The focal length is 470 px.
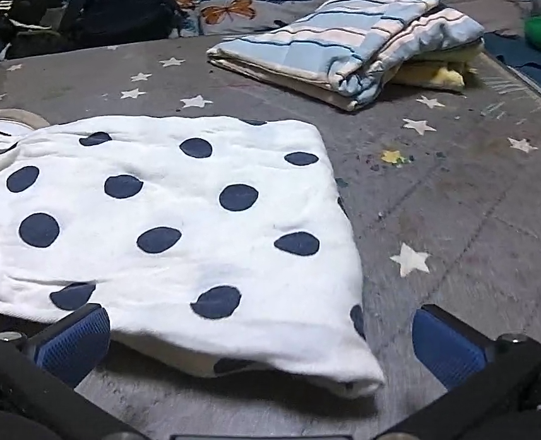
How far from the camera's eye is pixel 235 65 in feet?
1.483

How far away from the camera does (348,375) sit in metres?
0.153

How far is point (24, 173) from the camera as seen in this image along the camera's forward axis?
9.53 inches

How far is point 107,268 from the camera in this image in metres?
0.196

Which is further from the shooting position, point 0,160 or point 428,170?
point 428,170

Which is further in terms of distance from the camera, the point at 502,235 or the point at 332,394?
the point at 502,235

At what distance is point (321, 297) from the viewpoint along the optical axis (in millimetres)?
177

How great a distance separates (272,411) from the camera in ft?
0.565

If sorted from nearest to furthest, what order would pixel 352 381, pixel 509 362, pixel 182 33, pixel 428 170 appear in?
pixel 509 362
pixel 352 381
pixel 428 170
pixel 182 33

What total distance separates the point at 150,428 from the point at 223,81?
350 mm

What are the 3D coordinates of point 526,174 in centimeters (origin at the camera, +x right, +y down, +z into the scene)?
(18.4, -3.0, 29.8)

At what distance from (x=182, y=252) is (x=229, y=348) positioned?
0.188 ft

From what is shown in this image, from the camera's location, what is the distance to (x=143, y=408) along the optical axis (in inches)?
6.82

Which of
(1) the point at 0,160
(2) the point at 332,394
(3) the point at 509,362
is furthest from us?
(1) the point at 0,160

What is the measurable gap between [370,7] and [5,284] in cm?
40.3

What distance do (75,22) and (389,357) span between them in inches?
64.76

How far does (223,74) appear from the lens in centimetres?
45.3

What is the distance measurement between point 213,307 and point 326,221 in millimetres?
76

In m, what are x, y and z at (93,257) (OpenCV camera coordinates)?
(-0.080, 0.018, 0.201)

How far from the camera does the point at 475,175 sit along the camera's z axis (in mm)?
298

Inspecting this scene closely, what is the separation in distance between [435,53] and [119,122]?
292 millimetres

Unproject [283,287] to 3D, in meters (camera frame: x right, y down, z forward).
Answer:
(0.005, 0.026, 0.181)

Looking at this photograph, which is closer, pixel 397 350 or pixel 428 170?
pixel 397 350
